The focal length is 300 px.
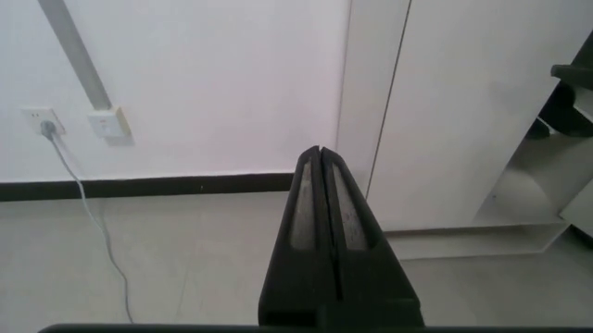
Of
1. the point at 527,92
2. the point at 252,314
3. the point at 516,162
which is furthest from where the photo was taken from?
the point at 516,162

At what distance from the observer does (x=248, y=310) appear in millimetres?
745

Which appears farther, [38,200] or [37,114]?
[38,200]

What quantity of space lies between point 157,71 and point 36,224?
2.001ft

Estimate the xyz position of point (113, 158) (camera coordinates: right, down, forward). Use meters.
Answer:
(-0.523, -0.032, 0.872)

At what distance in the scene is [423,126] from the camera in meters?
0.531

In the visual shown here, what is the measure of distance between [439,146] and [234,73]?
0.496m

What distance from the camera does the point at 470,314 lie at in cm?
76.5

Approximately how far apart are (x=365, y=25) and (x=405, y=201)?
0.373 meters

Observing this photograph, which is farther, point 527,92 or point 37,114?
point 37,114

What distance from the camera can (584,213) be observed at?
2.329 feet

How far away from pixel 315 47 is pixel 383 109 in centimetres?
30.1

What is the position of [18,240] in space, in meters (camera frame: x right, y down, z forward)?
(-0.780, 0.201, 0.850)

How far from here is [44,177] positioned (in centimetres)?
89.5

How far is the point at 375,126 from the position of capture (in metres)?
0.538

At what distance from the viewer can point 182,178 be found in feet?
3.046

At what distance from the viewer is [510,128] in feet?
1.803

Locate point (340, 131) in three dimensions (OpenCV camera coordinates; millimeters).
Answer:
(128, -105, 832)

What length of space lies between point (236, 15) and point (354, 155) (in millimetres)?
408

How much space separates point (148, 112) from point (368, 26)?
58.1 cm

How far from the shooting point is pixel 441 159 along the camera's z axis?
1.935ft

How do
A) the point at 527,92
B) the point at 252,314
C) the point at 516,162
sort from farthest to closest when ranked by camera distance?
the point at 516,162 → the point at 252,314 → the point at 527,92
